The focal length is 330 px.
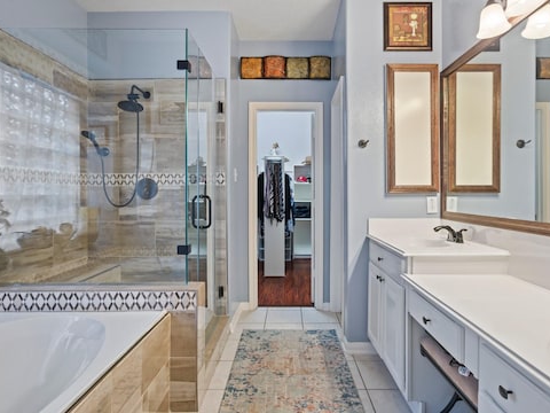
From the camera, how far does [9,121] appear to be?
2055 millimetres

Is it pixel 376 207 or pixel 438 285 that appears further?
pixel 376 207

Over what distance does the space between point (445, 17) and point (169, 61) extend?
203 cm

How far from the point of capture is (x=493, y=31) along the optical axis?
5.74 ft

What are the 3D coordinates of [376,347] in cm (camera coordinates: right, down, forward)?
(68, 94, 218)

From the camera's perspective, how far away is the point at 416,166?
7.89 feet

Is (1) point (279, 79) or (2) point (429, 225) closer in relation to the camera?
(2) point (429, 225)

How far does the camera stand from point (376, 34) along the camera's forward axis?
2.42m

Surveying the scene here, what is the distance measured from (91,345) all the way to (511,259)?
2050 mm

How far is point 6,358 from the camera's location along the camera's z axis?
1492 mm

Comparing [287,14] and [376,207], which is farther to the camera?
[287,14]

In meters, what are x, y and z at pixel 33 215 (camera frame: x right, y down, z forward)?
(-1.60, 0.06, 2.28)

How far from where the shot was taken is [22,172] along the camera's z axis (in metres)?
2.17

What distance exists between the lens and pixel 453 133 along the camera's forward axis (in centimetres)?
227

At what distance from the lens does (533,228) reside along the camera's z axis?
4.82 ft

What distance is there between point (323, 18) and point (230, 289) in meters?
2.59

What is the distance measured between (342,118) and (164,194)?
4.98ft

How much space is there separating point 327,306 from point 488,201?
1.94 metres

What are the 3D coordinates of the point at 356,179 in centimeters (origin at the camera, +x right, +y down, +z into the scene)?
(61, -20, 242)

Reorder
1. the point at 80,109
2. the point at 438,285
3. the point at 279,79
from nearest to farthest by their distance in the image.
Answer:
the point at 438,285, the point at 80,109, the point at 279,79

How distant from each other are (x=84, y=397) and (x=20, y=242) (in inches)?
59.8

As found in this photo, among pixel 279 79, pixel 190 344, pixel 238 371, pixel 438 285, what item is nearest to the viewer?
pixel 438 285

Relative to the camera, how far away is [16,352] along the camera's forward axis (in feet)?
5.00
